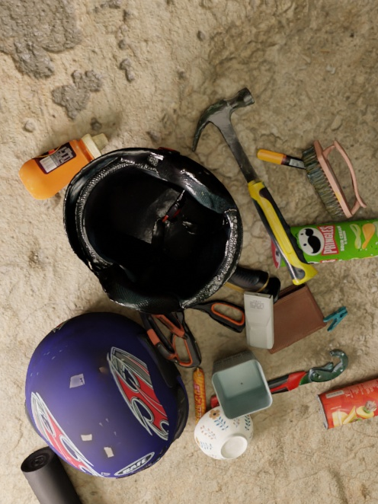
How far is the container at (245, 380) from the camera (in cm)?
124.9
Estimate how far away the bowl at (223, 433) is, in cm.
130.5
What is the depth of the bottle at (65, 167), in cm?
110.7
